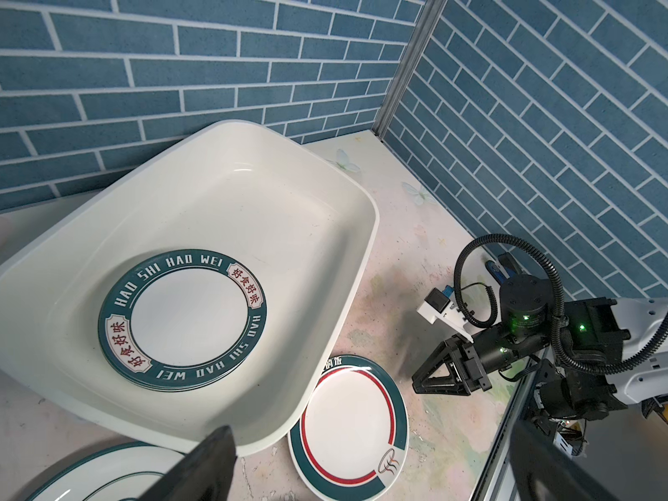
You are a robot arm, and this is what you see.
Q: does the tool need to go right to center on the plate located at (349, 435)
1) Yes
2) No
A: 2)
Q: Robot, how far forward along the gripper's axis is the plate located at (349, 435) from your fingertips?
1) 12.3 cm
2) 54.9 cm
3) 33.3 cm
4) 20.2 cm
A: 4)
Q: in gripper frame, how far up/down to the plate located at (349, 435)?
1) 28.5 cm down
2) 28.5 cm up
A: 1)
